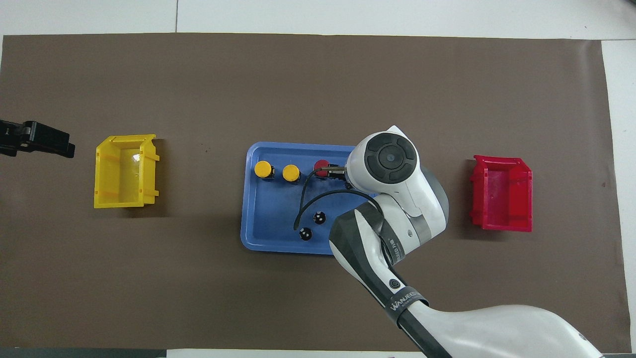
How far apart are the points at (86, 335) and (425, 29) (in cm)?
114.2
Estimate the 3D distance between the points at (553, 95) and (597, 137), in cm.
15.4
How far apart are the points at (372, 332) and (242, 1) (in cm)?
91.3
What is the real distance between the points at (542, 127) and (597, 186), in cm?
19.6
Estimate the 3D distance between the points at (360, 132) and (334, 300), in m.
0.421
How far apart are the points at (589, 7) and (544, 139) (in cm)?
38.9
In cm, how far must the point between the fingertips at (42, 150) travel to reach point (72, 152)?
5.8
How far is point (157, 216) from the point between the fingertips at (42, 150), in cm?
34.5
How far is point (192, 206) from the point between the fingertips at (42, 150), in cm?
35.9
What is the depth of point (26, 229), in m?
0.843
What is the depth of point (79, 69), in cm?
88.8
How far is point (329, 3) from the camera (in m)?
0.916
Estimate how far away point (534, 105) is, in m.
0.880
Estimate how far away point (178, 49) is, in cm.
88.8
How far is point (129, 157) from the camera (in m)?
0.851
